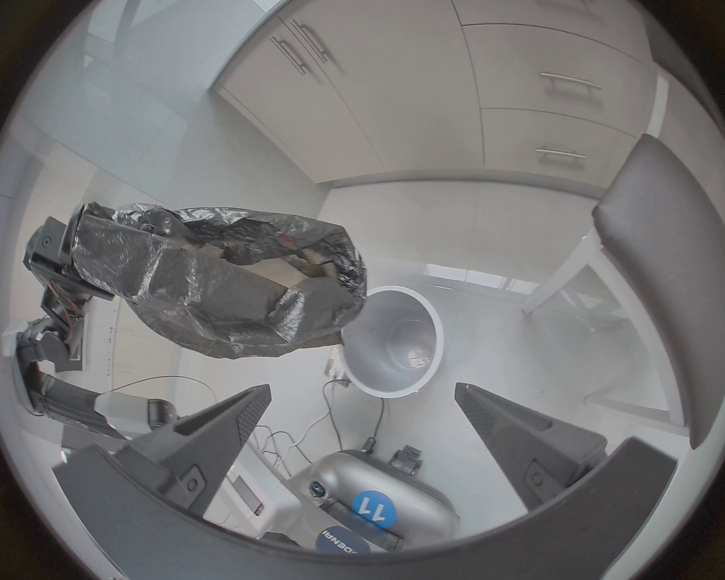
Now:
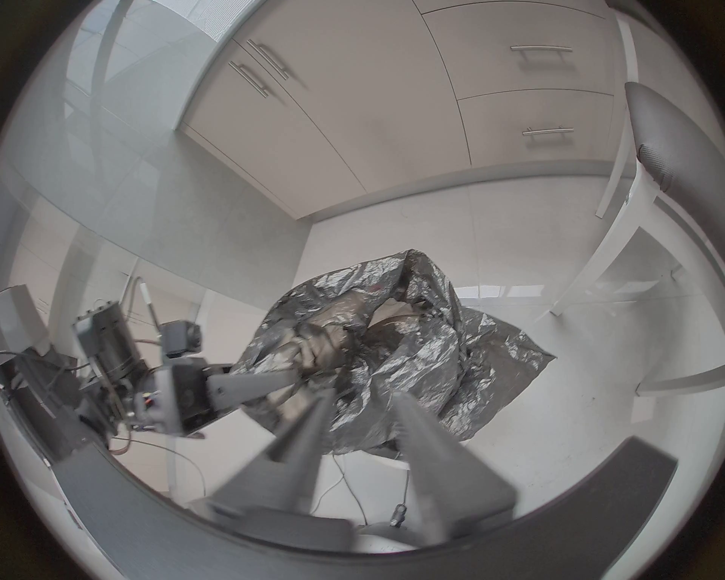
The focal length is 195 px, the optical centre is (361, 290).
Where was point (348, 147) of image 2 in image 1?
[374, 129]
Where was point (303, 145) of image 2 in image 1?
[332, 120]
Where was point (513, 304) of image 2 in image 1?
[489, 295]
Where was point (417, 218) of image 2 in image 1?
[426, 202]
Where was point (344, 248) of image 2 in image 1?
[357, 217]
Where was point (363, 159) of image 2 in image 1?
[386, 142]
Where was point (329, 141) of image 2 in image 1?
[358, 122]
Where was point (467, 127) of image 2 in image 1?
[485, 133]
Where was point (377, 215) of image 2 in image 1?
[392, 192]
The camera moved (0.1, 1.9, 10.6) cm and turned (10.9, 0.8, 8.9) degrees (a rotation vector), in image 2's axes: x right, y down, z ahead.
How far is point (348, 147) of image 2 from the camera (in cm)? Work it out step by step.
Match in image 1: (374, 129)
Lens distortion: too large to triangulate
Depth by eye ~ 52.0 cm
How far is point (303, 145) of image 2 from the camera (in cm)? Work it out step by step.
Match in image 1: (332, 120)
Lens distortion: too large to triangulate
Depth by eye ~ 52.4 cm
